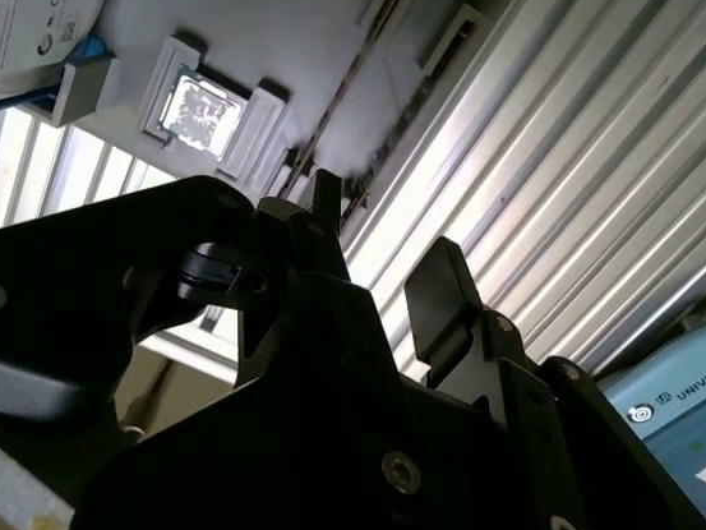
How far are pixel (484, 45) and pixel (521, 330) from each other?
A. 380 mm
B. 188 mm
C. 1544 mm
D. 766 mm
B

Distance of pixel (521, 373) from the lens?
A. 46 mm
B. 418 mm
C. 96 mm
D. 201 mm
C

Estimate depth: pixel (287, 26).
A. 247 mm
B. 546 mm
C. 367 mm
D. 812 mm
A

depth from camera for pixel (199, 115)
A. 260 mm
B. 152 mm
A

